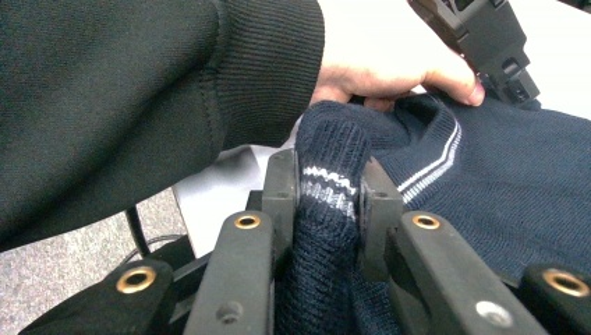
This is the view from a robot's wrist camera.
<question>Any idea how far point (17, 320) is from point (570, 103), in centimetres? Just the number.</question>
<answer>114.5</answer>
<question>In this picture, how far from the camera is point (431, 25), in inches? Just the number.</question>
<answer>7.6</answer>
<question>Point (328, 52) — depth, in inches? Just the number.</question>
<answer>6.2</answer>
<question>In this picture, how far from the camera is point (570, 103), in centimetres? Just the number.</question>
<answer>26.1</answer>
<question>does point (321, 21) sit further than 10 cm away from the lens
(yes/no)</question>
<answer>yes</answer>
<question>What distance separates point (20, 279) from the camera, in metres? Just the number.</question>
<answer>0.809</answer>
